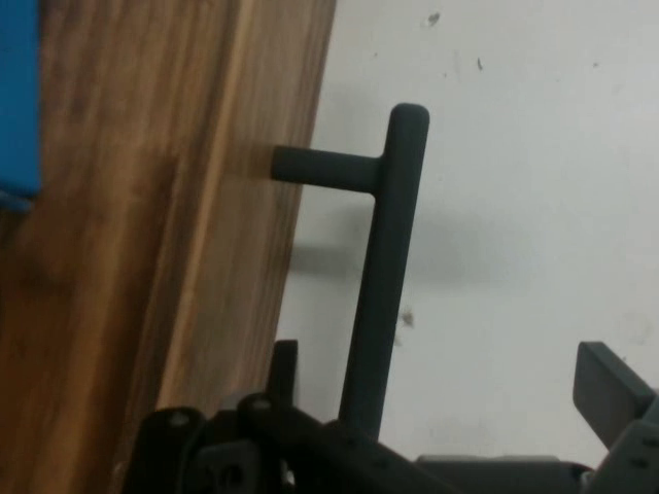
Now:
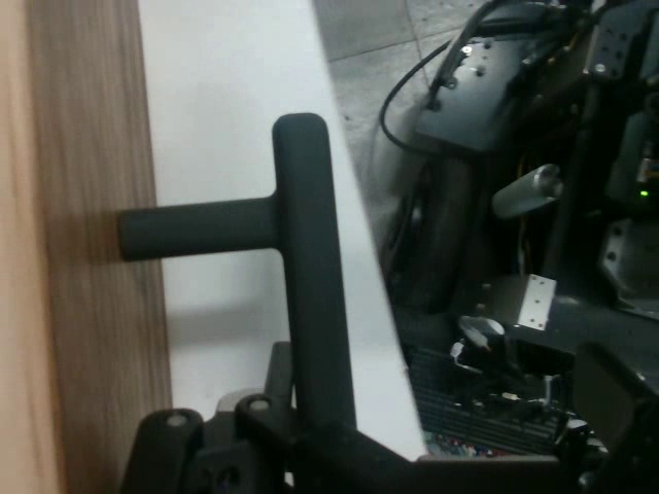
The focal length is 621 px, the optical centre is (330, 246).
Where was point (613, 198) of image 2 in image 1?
out of view
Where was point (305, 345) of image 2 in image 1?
moved
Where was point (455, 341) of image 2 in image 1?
out of view
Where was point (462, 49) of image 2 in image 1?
out of view
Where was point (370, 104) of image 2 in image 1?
out of view
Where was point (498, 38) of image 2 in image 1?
out of view
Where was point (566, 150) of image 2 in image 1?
out of view
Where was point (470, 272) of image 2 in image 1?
out of view
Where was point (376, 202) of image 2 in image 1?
out of view
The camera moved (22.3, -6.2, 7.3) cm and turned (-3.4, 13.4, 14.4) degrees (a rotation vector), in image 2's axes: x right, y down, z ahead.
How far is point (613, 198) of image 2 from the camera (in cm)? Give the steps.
Match in image 1: out of view, so can't triangulate
Depth by eye ≈ 47.5 cm
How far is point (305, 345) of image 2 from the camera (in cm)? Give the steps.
Match in image 1: it moved, so can't triangulate
Depth by eye ≈ 13.5 cm
